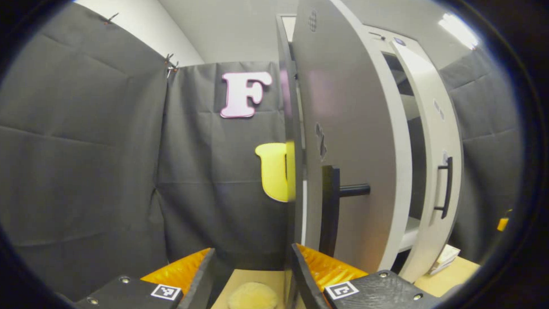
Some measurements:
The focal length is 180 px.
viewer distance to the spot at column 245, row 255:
30.7 inches.
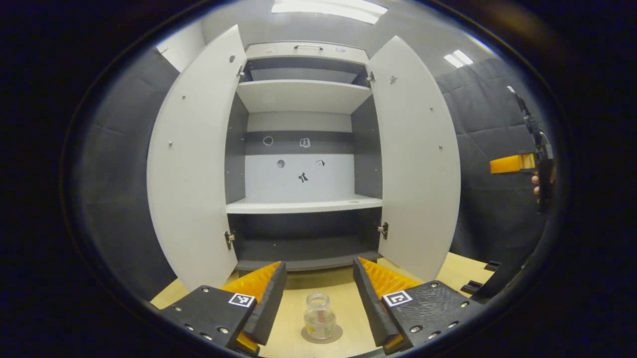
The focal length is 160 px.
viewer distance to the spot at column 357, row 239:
24.2 inches.
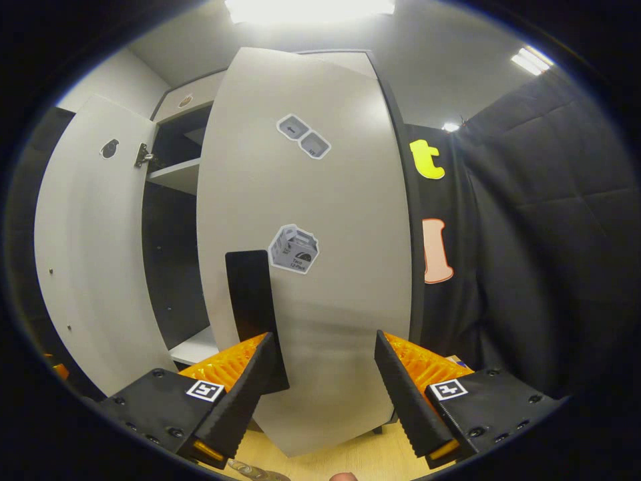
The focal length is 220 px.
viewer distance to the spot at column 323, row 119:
10.5 inches.
